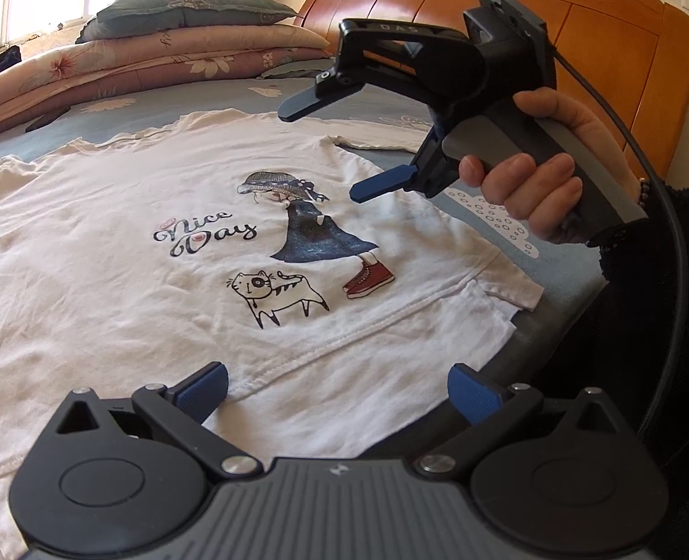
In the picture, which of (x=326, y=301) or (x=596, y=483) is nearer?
(x=596, y=483)

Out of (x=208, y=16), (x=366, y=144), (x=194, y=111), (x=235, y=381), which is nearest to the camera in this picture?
(x=235, y=381)

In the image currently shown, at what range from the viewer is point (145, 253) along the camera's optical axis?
0.683 feet

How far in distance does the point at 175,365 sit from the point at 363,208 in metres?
0.21

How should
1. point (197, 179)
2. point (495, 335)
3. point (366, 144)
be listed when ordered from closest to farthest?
point (495, 335), point (197, 179), point (366, 144)

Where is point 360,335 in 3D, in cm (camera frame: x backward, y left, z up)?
(-18.8, -0.9, -3.1)

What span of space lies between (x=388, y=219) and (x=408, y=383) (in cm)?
16.2

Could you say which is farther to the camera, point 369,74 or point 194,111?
point 194,111

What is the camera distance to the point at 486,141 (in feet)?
0.59

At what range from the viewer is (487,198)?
7.16 inches

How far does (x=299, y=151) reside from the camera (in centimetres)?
38.6

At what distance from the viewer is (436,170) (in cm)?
25.0

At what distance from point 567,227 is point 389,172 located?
0.518ft

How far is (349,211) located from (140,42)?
3.092ft

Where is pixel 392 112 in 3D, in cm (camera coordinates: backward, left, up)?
(-68.9, -10.9, 37.8)

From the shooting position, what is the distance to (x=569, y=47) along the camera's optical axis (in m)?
0.56

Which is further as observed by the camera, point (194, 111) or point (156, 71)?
point (156, 71)

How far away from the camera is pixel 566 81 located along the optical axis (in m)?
0.59

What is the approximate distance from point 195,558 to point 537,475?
0.06 metres

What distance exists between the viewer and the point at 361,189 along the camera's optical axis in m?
0.28

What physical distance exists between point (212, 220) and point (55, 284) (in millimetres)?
132

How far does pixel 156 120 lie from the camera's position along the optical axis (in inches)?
18.61

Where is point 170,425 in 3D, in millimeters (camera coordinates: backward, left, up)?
(-71, 44, -37)
